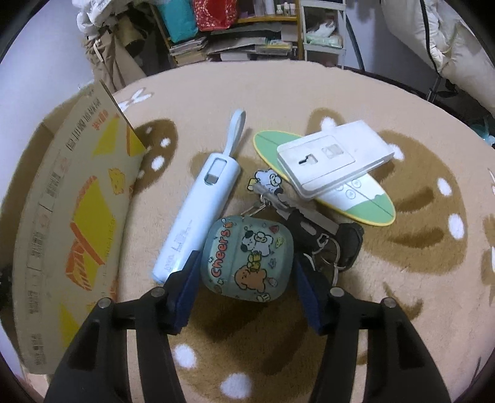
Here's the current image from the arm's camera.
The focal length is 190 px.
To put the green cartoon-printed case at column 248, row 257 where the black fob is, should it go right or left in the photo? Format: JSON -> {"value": "right"}
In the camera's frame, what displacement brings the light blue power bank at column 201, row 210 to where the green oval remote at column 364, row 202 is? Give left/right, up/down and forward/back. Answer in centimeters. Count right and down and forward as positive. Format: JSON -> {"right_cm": 12.4, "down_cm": -0.6, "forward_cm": -0.2}
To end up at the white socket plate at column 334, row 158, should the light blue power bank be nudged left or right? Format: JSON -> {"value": "right"}
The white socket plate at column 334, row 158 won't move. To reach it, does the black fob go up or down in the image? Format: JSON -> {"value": "up"}
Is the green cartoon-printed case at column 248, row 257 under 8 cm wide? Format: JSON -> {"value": true}
